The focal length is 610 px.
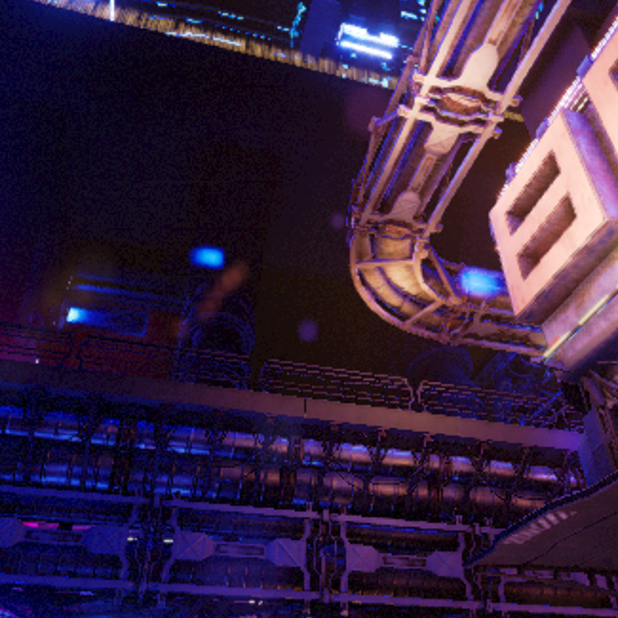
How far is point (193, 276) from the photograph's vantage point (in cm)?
7117

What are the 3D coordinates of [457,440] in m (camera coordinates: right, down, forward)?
(4.78, 4.14, 19.70)

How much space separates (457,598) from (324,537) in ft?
14.8

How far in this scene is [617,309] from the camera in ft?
37.0

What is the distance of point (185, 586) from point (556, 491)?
38.6ft

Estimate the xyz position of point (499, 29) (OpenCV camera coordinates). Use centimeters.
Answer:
(453, -665, 1388)

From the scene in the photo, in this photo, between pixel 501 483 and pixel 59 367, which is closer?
pixel 59 367

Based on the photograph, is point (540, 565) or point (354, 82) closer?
point (540, 565)

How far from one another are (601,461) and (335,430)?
8.09m

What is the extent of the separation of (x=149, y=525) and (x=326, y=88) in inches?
2595

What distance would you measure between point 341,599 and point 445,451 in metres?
5.79

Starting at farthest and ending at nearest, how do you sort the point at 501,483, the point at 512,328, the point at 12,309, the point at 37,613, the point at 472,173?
the point at 472,173, the point at 12,309, the point at 512,328, the point at 501,483, the point at 37,613

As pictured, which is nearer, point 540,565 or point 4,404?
point 540,565

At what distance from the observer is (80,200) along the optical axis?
7918 cm

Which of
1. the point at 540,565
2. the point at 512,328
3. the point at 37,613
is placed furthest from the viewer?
the point at 512,328

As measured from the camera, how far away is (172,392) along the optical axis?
17.9 m

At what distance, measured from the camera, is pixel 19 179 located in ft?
221

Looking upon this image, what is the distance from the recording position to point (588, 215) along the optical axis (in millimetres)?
11427

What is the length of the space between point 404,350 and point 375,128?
2093 inches

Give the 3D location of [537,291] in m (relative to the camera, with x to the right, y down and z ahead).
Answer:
(4.87, -0.40, 12.81)

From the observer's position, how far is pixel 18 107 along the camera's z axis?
66893mm

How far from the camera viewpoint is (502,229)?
14629 mm

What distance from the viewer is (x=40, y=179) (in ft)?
223
